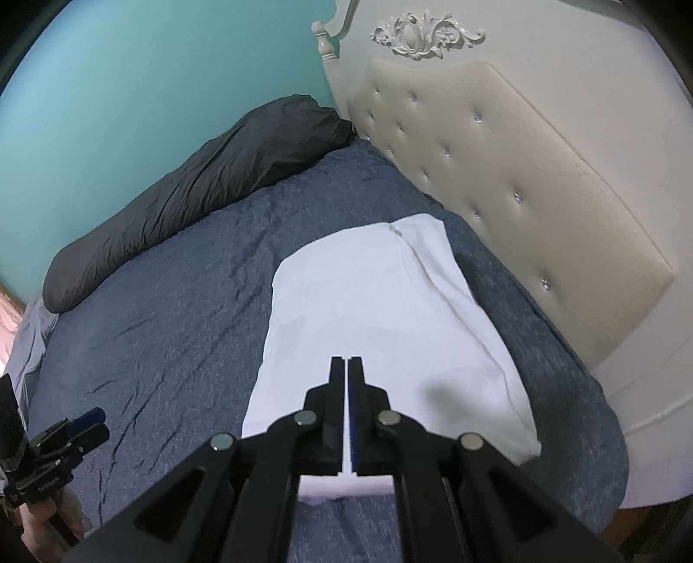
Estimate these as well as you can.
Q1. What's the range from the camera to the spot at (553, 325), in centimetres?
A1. I'd estimate 33.2 centimetres.

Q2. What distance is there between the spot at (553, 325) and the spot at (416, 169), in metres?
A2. Just about 0.465 metres.

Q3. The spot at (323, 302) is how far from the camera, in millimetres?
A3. Close to 278 millimetres.

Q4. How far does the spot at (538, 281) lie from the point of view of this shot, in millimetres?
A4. 344 millimetres from the camera.

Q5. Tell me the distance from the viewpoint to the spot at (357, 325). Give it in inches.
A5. Looks like 9.5 inches.

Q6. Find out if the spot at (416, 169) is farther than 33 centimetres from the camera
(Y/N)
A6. Y

